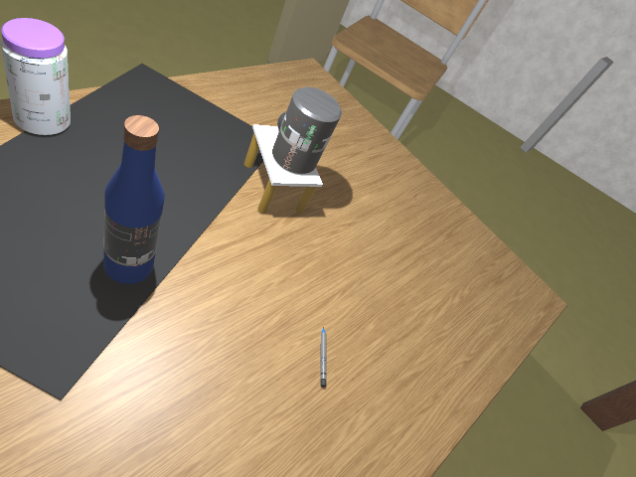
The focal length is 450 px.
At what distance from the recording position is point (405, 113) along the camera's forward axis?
182.3 cm

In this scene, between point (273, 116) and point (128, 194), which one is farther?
point (273, 116)

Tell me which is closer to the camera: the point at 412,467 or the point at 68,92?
the point at 412,467

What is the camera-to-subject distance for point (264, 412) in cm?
53.7

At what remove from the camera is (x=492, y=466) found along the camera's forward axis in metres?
1.406

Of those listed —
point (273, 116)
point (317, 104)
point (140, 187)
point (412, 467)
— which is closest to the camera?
point (140, 187)

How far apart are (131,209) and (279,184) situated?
0.824ft

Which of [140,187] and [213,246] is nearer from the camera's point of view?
[140,187]

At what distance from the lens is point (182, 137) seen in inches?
30.15

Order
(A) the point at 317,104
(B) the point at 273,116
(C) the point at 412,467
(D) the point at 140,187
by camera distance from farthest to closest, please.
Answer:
(B) the point at 273,116
(A) the point at 317,104
(C) the point at 412,467
(D) the point at 140,187

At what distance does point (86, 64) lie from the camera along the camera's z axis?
186.2 cm

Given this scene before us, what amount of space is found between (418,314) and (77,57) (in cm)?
184.7

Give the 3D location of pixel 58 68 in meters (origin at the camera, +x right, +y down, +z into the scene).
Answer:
(-0.343, -0.225, 0.596)

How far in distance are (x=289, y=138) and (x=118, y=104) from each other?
0.324 metres

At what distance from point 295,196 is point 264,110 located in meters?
0.227

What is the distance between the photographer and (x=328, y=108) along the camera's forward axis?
63.4 cm

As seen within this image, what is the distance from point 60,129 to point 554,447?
1.704 metres

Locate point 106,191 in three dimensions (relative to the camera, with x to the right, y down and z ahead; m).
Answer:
(-0.220, -0.049, 0.471)

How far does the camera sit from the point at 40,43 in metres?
0.569

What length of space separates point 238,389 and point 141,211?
238 millimetres

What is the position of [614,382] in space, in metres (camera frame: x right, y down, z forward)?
(1.206, 0.584, 1.837)

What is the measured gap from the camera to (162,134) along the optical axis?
2.471 ft

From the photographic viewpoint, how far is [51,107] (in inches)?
24.80
